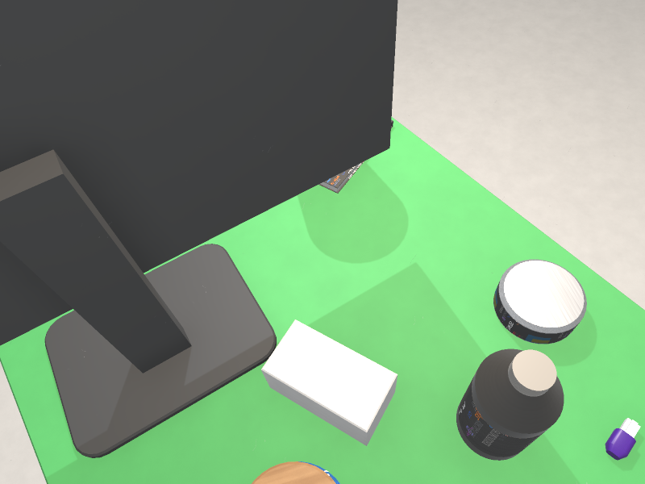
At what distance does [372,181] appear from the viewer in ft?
2.126

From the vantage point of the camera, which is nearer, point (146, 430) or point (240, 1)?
point (240, 1)

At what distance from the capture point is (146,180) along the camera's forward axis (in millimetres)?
373

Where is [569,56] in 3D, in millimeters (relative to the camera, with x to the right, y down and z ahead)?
(1084, -816, 2176)

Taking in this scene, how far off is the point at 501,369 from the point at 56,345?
1.485 ft

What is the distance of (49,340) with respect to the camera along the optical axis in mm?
541

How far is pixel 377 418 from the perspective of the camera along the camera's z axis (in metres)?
0.449

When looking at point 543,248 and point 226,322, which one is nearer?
point 226,322

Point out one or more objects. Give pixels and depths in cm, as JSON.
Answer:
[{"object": "can", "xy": [539, 301], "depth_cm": 49.7}, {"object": "monitor", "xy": [164, 176], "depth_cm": 38.0}, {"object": "block", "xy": [330, 381], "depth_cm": 44.8}, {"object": "bottle", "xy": [509, 403], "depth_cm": 36.5}]

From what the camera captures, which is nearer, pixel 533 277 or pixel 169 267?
pixel 533 277

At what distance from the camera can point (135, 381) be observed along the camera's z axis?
50.7cm

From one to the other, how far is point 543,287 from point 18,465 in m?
1.485

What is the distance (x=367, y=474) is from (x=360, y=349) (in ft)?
0.394

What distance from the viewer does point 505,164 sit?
1854mm

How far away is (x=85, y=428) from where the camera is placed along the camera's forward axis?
48.4 centimetres

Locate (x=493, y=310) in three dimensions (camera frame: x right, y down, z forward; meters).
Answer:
(0.183, 0.074, 0.533)

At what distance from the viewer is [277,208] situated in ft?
2.080

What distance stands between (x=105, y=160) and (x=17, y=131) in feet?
0.187
